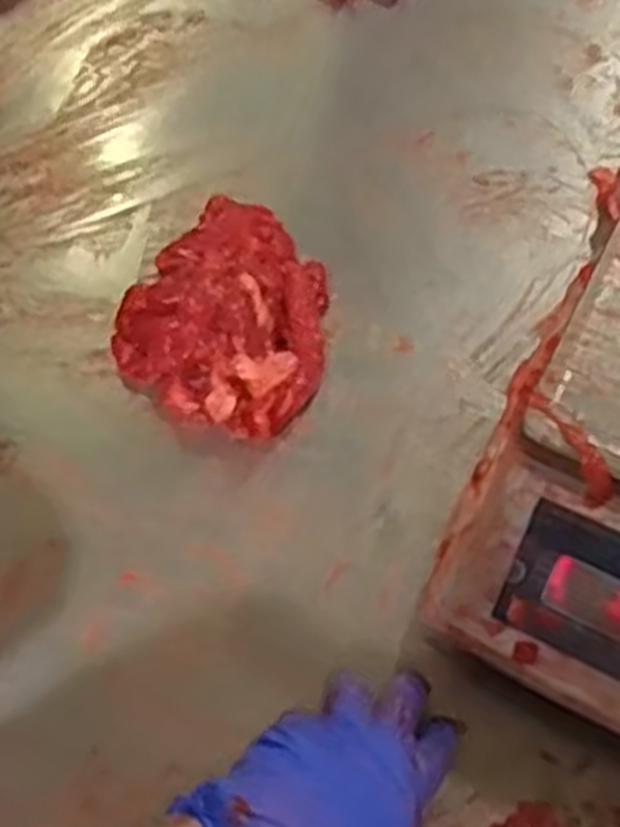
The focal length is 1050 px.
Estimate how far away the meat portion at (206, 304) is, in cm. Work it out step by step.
Endpoints: (276, 216), (131, 389)
Real span ≈ 14.2 cm
Span in pixels = √((276 - 131)² + (389 - 216)²) = 226 px
Distance from the camera = focal length × real span / span in pixels = 1050 × 14.2 / 226 = 66.0 cm
